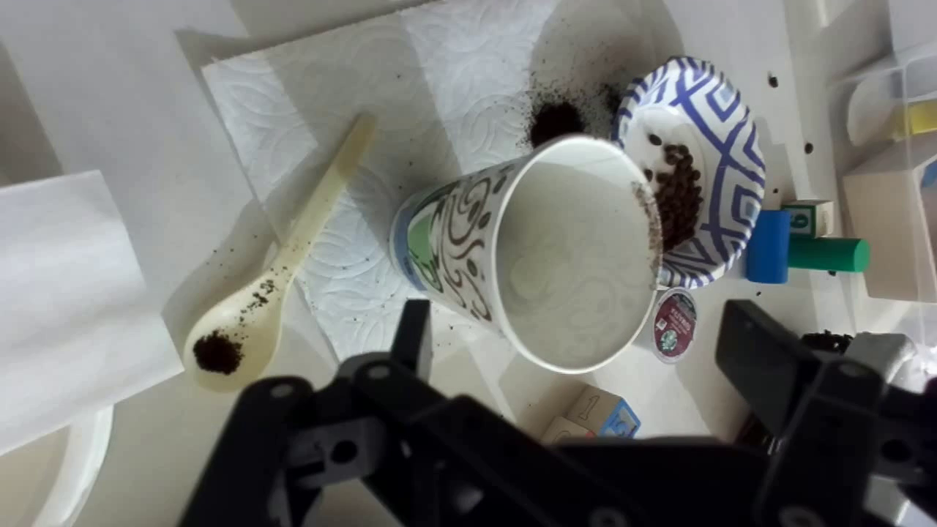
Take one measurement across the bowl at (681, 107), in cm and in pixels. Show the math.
Actual size ≈ 14.3 cm
Edges: (661, 66), (727, 269)
Size in pixels = √((727 − 661)² + (269 − 66)²) = 213 px
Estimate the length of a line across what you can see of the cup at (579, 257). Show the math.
Actual size ≈ 9.6 cm
Edges: (455, 181), (652, 301)
Size in pixels = √((652 − 455)² + (301 − 181)²) = 231 px
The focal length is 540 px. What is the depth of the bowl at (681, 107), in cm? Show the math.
Distance from the camera = focal length × actual size / size in pixels = 540 × 14.3 / 213 = 36.3 cm
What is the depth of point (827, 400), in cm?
9.9
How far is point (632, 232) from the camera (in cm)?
22.7
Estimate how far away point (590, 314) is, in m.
0.23
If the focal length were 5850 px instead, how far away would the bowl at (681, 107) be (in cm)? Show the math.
Distance from the camera = focal length × actual size / size in pixels = 5850 × 14.3 / 213 = 392.7 cm
